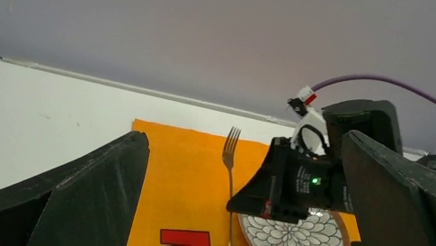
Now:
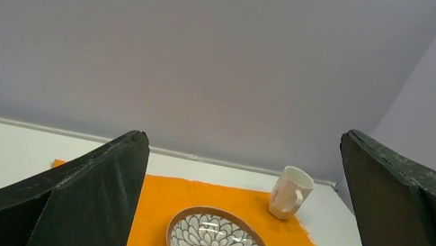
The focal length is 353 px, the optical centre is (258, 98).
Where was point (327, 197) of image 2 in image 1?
hidden
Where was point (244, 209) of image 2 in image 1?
hidden
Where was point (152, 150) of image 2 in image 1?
[229, 111]
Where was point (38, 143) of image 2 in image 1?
[121, 102]
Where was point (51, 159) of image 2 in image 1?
[132, 118]
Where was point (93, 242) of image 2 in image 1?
on the gripper
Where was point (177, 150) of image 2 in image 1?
[255, 111]
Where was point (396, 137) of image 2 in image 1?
out of view
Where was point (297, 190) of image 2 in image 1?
hidden
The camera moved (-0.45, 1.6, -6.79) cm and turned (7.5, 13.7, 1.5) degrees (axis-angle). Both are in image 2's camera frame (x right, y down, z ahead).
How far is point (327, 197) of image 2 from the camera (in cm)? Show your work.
Same point in image 1: hidden, so can't triangulate
Depth ≈ 108.0 cm
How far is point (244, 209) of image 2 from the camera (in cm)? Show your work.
Same point in image 1: hidden, so can't triangulate
Depth ≈ 81.5 cm
